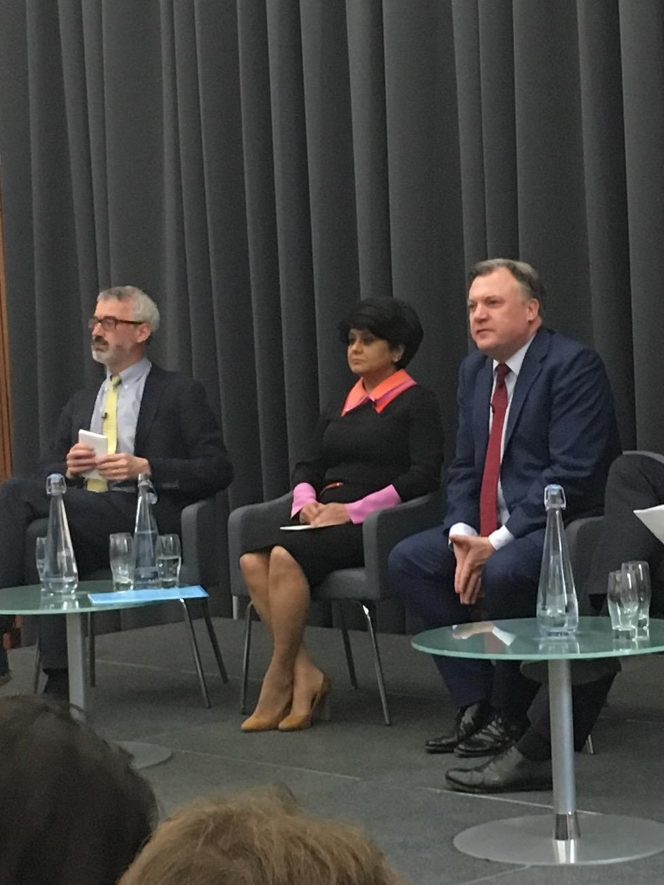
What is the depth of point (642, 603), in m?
3.301
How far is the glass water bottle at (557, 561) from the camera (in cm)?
332.2
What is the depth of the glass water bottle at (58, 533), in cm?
434.4
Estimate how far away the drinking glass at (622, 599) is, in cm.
328.7
